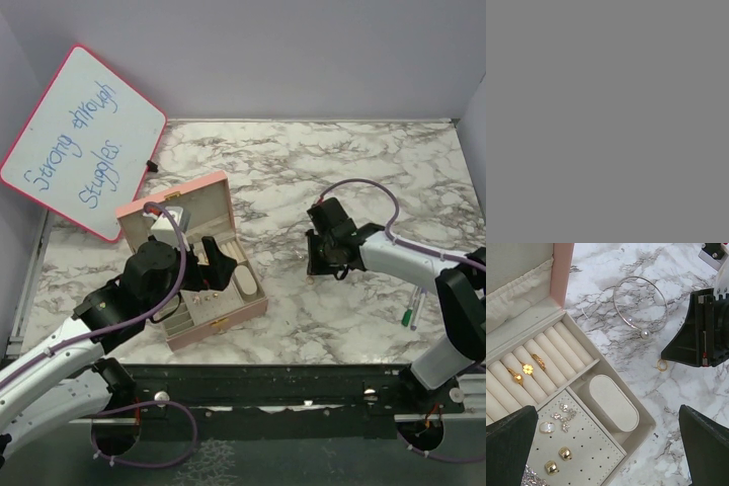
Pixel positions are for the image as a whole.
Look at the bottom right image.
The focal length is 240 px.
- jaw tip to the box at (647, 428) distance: 14 centimetres
